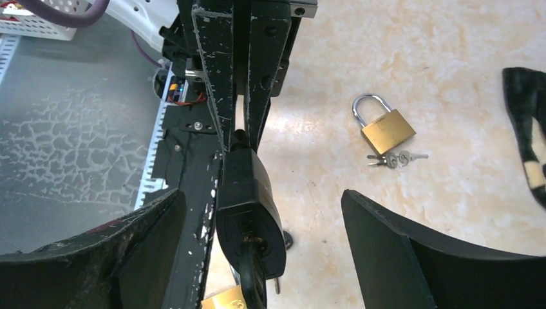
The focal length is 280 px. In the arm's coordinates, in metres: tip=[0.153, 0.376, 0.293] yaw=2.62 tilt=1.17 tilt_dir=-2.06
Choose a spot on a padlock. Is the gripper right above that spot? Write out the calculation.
Padlock: pixel (389, 131)
Spot straight below the gripper: (265, 194)
Gap right in the image ≈ 0.165 m
Gap up in the image ≈ 0.139 m
Image right, in the arm's axes = (cos(yaw), sin(yaw)) = (cos(2.62), sin(2.62)) = (-0.867, 0.498)
Image up, in the arm's axes = (-sin(yaw), cos(yaw)) = (-0.498, -0.867)
Move = gap right × image right + gap up × image up = 0.165 × (-0.867, 0.498) + 0.139 × (-0.498, -0.867) = (-0.212, -0.038) m
New position = tip + move = (0.153, 0.376) + (-0.212, -0.038) = (-0.059, 0.338) m
Length of the move = √((-0.212)² + (-0.038)²) = 0.215 m
Lined up (within 0.02 m)? 0.215 ≥ 0.02, so no
